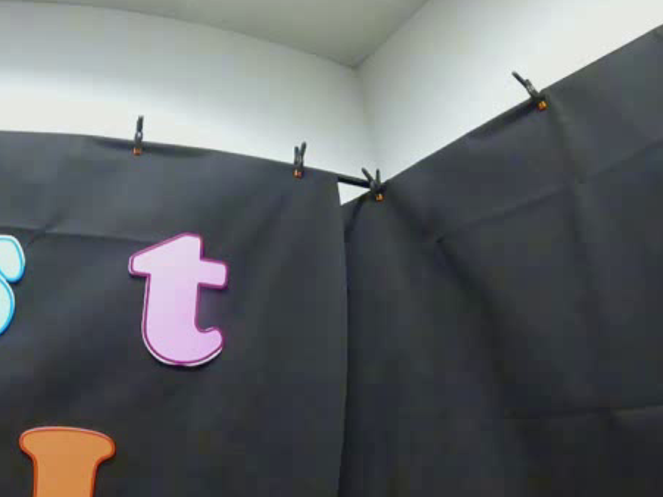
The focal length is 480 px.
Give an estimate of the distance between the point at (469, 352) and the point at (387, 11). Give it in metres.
1.791 metres
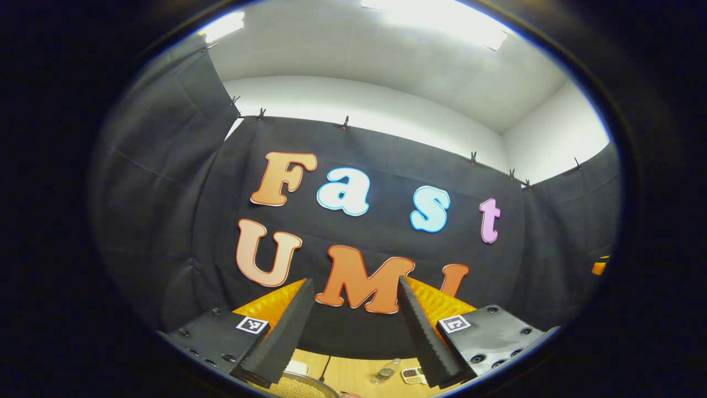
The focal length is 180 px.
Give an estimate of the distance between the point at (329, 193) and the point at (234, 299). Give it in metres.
0.780 metres
